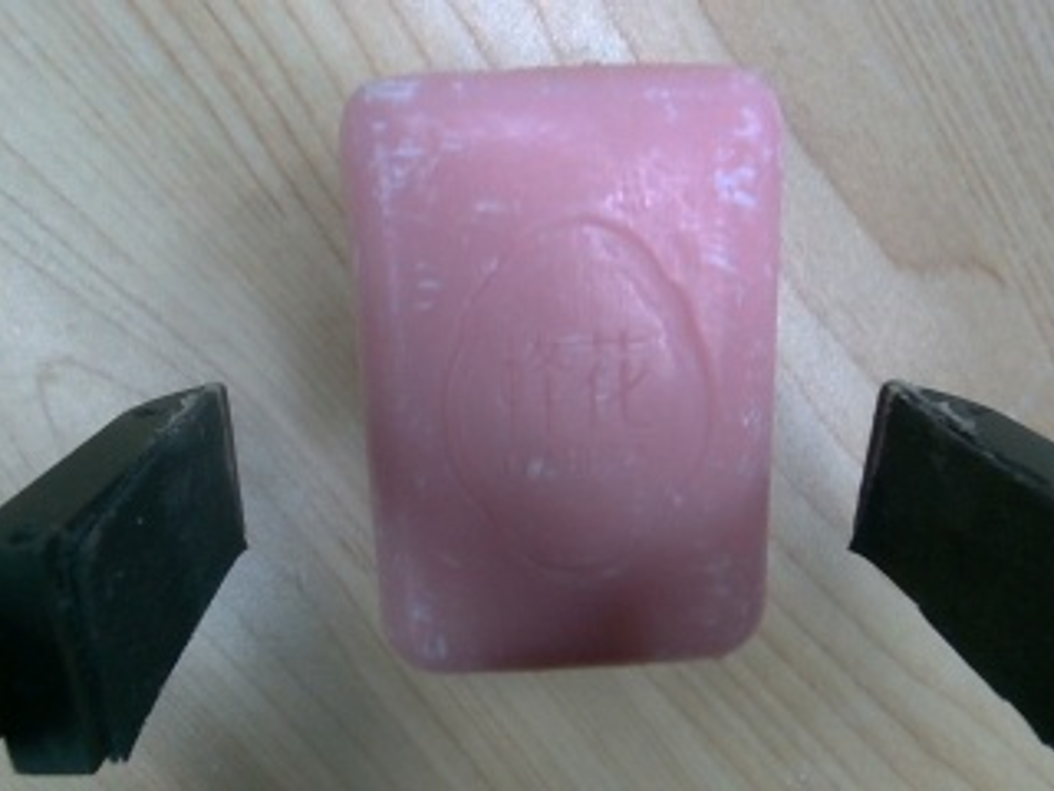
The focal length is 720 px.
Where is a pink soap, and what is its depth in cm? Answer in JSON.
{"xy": [568, 360], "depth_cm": 8.1}
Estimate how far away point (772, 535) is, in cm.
12.1
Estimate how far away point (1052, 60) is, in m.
0.104
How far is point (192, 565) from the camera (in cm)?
7.8
